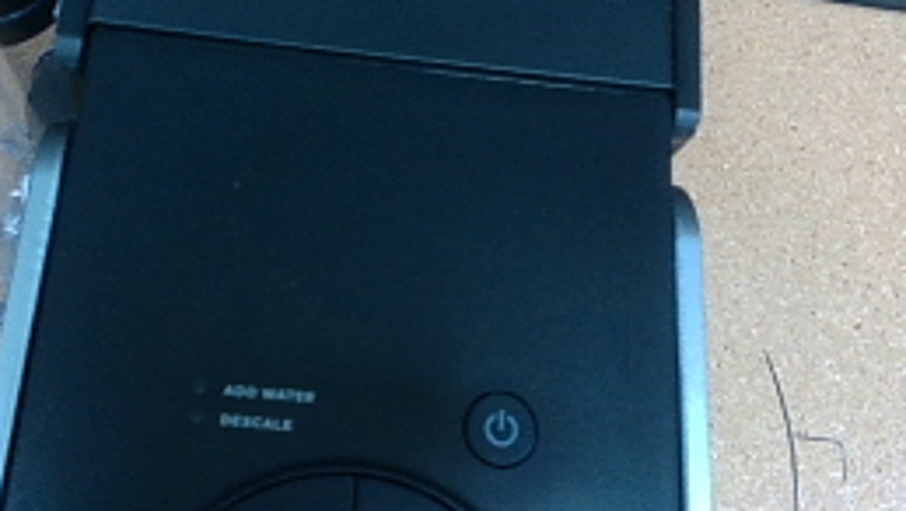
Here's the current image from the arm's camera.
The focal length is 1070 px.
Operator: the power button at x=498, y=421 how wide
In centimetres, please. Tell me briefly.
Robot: About 1.1cm across.
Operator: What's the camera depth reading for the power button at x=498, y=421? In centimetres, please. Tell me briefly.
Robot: Close to 17.8cm.
